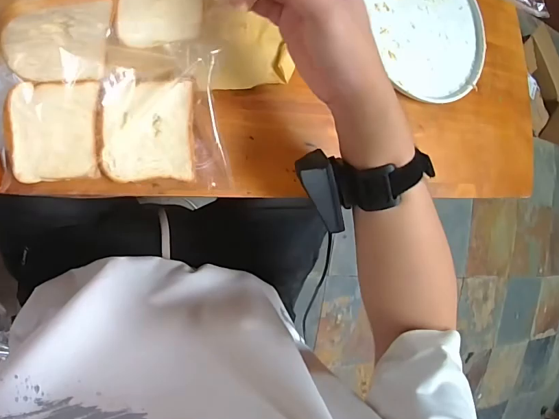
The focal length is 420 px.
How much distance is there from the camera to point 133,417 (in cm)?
26.3

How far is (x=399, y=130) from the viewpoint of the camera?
0.323 metres

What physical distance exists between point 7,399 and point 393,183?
33.0cm

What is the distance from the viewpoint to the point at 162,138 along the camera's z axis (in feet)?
1.224

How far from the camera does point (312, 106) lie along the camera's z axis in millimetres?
438

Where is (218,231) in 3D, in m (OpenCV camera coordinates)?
(-0.106, 0.038, 0.736)

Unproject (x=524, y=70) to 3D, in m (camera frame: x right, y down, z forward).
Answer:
(0.414, -0.203, 0.571)

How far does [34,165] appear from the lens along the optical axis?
331mm

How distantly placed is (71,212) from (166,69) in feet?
0.892

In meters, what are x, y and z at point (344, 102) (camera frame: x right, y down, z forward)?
(0.053, -0.079, 0.313)

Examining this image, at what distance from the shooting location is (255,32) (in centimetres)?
40.9

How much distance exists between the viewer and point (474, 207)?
4.983 ft

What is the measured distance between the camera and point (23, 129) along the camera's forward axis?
0.316 meters

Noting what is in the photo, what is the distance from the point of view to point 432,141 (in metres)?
0.502
